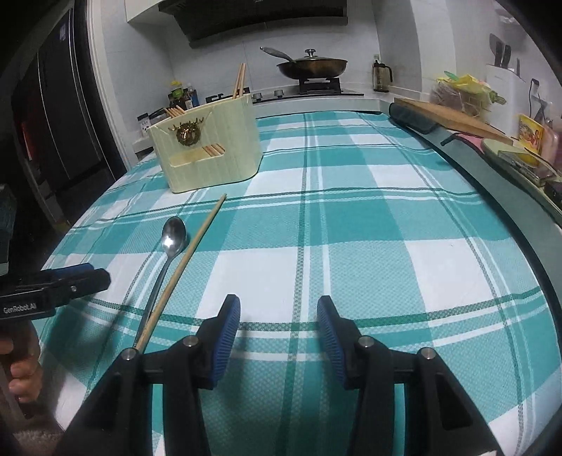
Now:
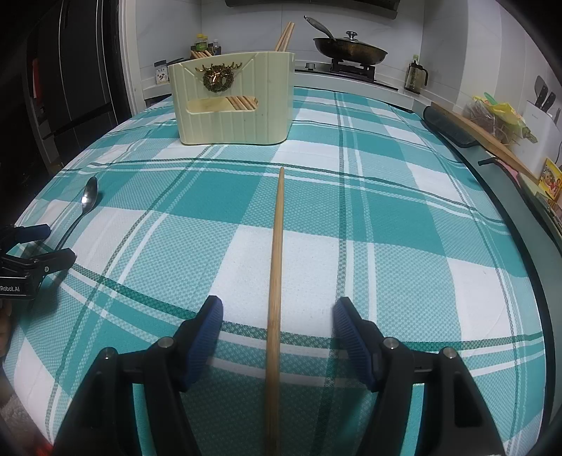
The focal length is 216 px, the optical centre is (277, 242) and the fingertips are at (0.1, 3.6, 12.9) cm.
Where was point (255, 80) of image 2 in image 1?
[217, 129]
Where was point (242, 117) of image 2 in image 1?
[215, 162]
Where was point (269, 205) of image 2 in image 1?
[242, 232]
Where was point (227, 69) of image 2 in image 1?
[193, 125]
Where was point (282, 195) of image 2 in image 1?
[253, 222]
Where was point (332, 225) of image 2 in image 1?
[292, 236]
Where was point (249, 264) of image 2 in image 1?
[228, 279]
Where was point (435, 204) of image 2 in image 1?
[394, 196]
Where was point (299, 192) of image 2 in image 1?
[266, 216]
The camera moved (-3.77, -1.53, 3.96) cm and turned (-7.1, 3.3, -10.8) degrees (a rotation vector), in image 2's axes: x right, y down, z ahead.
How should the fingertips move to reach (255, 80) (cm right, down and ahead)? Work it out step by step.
Same point in image 1: (217, 129)
Lens distortion: significant, but it mostly cancels in the depth
Without the rotation = (217, 129) rotated by (7.1, -3.3, 10.8) degrees = (225, 78)
Shift in x = 225 − 255 = -30 px
Pixels from centre = 225 − 277 = -52 px
Depth = (focal length × move right − pixels from centre × move ahead) / shift = (216 × (-3.77) − (-52) × 3.96) / (-30) = (-814.32 − (-205.92)) / (-30) = -608.4 / (-30) = 20.3 cm
Right of the camera ≈ -2.6 cm
Down from the camera ≈ -19.3 cm
Offset = (right, down, depth) − fingertips = (-2.6, -19.3, 20.3) − (0.1, 3.6, 12.9) = (-2.7, -22.9, 7.4) cm
Between the fingers? no
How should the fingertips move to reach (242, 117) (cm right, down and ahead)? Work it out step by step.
Same point in image 1: (215, 162)
Lens distortion: significant, but it mostly cancels in the depth
Without the rotation = (215, 162) rotated by (7.1, -3.3, 10.8) degrees = (217, 116)
Shift in x = 217 − 242 = -25 px
Pixels from centre = 217 − 277 = -60 px
Depth = (focal length × move right − pixels from centre × move ahead) / shift = (216 × (-3.77) − (-60) × 3.96) / (-25) = (-814.32 − (-237.6)) / (-25) = -576.72 / (-25) = 23.1 cm
Right of the camera ≈ -4.3 cm
Down from the camera ≈ -15.4 cm
Offset = (right, down, depth) − fingertips = (-4.3, -15.4, 23.1) − (0.1, 3.6, 12.9) = (-4.4, -19.0, 10.2) cm
Between the fingers? no
